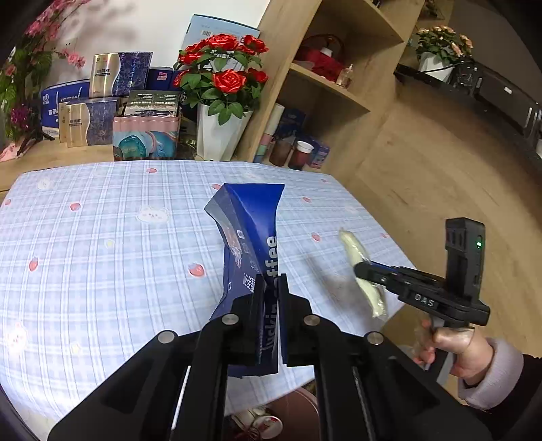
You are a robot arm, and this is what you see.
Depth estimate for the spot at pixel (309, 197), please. 65.0 cm
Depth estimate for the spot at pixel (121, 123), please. 40.0 cm
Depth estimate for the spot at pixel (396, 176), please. 73.8 cm
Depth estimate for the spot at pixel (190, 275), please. 31.2 cm
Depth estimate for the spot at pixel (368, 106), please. 66.5 cm
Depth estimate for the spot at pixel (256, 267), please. 11.9 cm
